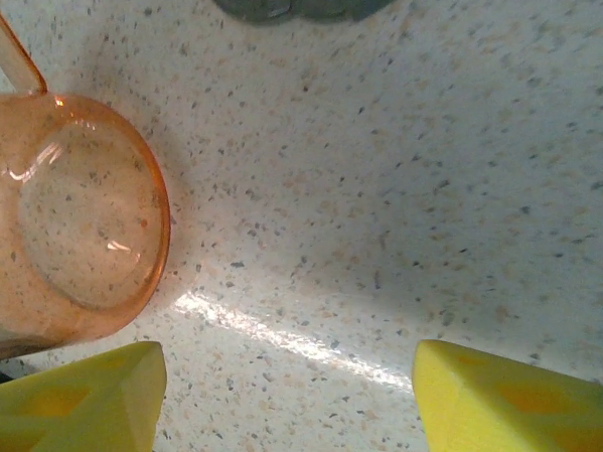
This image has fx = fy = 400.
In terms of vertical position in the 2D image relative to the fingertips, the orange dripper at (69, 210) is further up.
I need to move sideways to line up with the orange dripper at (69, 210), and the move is 9.5 cm to the left.
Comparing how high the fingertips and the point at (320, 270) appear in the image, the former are lower.
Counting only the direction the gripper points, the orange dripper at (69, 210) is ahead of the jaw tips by 8.7 cm.
